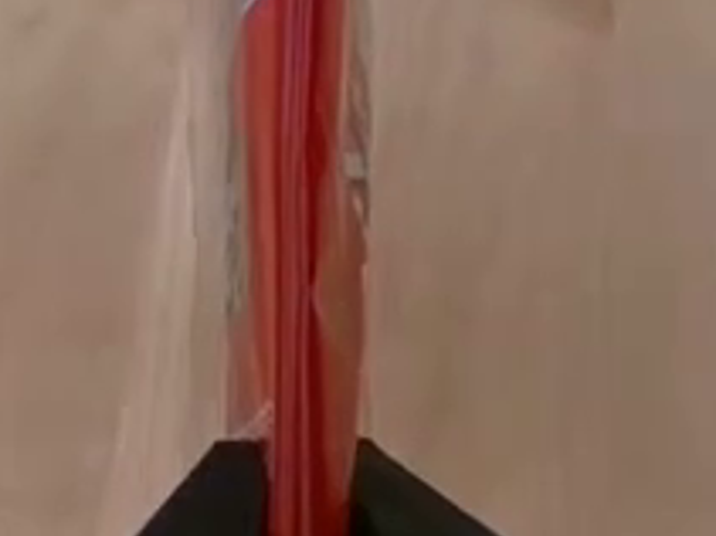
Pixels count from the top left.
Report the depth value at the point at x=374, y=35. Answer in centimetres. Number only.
25.3
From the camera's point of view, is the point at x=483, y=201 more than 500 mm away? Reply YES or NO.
NO
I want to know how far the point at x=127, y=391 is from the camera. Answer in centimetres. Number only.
21.5
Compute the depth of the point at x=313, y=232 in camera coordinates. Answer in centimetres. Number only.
9.3
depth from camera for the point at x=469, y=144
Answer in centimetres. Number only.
24.1
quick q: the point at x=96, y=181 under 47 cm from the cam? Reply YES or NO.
YES
